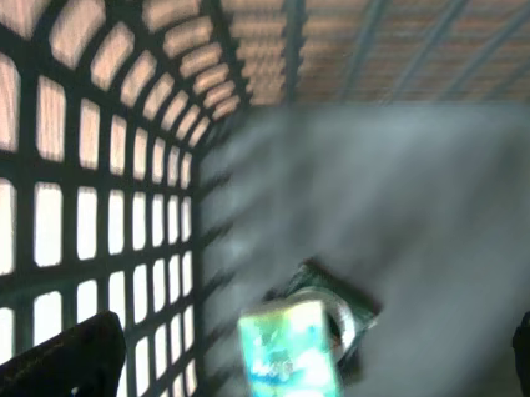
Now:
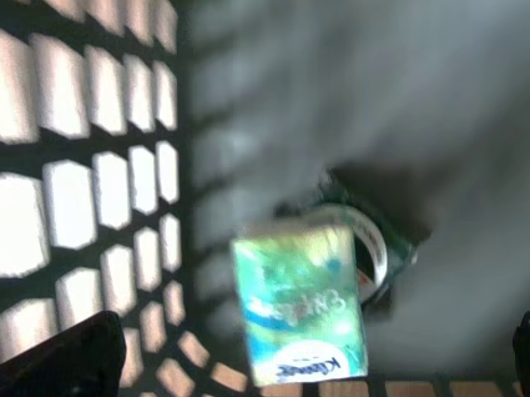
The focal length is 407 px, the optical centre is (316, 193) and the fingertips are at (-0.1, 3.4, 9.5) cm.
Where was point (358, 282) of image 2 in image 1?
[332, 345]
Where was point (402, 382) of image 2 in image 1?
out of view
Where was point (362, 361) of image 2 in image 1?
out of view
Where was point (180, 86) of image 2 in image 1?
[193, 211]
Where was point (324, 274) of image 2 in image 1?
[305, 337]
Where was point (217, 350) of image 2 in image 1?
out of view
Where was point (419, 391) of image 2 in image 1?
out of view
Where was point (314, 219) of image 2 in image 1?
[295, 297]
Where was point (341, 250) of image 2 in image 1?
[316, 318]
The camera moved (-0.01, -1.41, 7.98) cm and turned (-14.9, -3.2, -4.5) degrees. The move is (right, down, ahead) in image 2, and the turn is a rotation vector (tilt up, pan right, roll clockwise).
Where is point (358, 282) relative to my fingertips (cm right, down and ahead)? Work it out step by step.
Same point in image 1: (332, 345)
Lens distortion: small
Corrected for the turn = (332, 345) rotated by (14.9, 3.2, 4.5) degrees = (346, 235)
Disparity in y = 235 - 282 = -47 px
Pixels from centre = 235 - 193 = 42 px
Depth = (focal length · move down - pixels from centre · move ahead) / disparity = (407 · (-1.41) - 42 · 7.98) / (-47) = (-573.87 - 335.16) / (-47) = -909.03 / (-47) = 19.3 cm
Right of the camera = (x - centre x) · depth / focal length = (358 - 316) · 19.3 / 407 = 2.0 cm
Down from the camera = (y - centre y) · depth / focal length = (282 - 193) · 19.3 / 407 = 4.2 cm
Offset = (right, down, depth) - fingertips = (2.0, 4.2, 19.3) - (-0.1, 3.4, 9.5) = (2.1, 0.8, 9.8) cm
Between the fingers? no
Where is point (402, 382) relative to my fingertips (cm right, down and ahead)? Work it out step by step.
Same point in image 1: out of view, so can't triangulate
Depth by eye ≈ 22.3 cm
Right of the camera = (x - centre x) · depth / focal length = (402 - 316) · 22.3 / 407 = 4.7 cm
Down from the camera = (y - centre y) · depth / focal length = (382 - 193) · 22.3 / 407 = 10.4 cm
Offset = (right, down, depth) - fingertips = (4.7, 10.4, 22.3) - (-0.1, 3.4, 9.5) = (4.8, 7.0, 12.8) cm
Between the fingers? no
